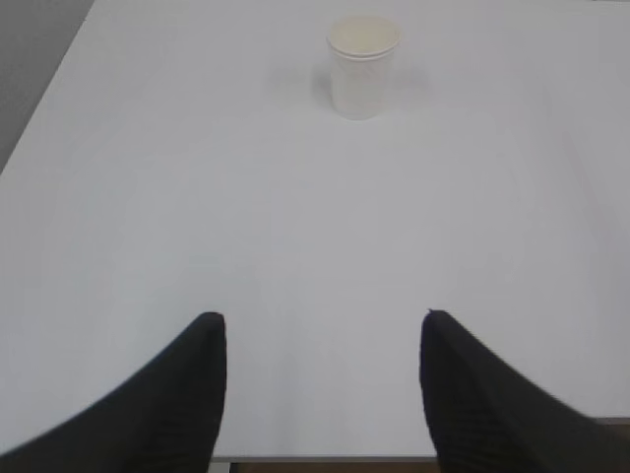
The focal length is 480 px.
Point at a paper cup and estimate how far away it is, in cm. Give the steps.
Location: (361, 41)
Opposite edges: (331, 59), (388, 73)
Span in the image = sqrt((388 - 331)^2 + (73 - 59)^2) = 59 px
True span: about 5.8 cm
Depth = focal length * true span / span in the image = 480 * 5.8 / 59 = 47.2 cm
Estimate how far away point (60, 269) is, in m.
0.400
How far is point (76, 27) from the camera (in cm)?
72.6
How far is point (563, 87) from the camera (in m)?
0.561
